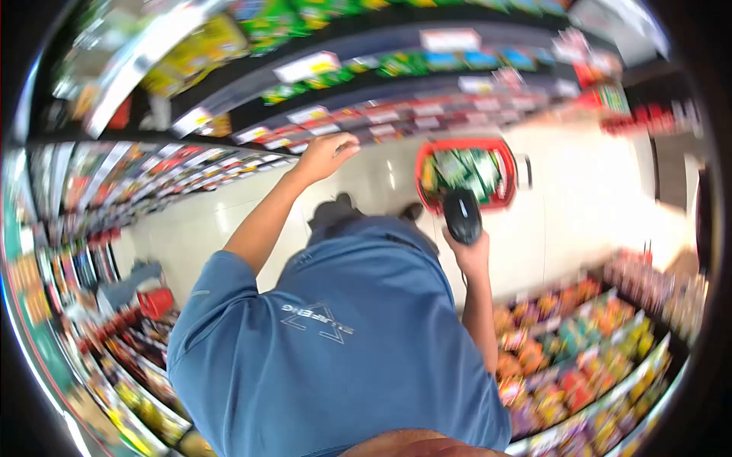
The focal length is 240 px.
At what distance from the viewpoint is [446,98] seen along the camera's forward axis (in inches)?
25.79

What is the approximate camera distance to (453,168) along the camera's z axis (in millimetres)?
918

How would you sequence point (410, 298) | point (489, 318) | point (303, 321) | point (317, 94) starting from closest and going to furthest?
1. point (303, 321)
2. point (410, 298)
3. point (489, 318)
4. point (317, 94)

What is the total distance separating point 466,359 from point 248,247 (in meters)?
0.378

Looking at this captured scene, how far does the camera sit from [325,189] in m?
1.318

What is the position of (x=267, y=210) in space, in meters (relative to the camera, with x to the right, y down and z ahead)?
(-0.160, -0.020, 0.394)

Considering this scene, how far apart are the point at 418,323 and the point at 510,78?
62.4 cm

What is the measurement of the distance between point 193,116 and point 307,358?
1.709 feet

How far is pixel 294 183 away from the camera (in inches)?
16.37

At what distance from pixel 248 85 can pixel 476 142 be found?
2.901ft

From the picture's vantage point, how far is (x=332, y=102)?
626 mm

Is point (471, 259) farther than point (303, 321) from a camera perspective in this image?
Yes

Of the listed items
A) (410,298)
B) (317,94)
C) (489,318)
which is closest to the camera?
(410,298)

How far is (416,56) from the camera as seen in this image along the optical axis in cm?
45.2

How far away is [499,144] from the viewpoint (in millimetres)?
856

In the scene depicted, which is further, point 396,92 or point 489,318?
point 396,92

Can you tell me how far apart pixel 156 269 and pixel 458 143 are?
263.4cm

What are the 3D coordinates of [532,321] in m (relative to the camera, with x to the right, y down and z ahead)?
(0.971, 0.553, 0.937)

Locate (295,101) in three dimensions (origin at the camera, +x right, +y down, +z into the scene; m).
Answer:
(-0.180, -0.351, 0.599)

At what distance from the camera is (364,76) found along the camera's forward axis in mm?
540

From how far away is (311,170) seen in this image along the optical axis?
42.2 centimetres

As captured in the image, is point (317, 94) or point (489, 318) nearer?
point (489, 318)

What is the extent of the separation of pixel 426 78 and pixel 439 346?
2.125 ft
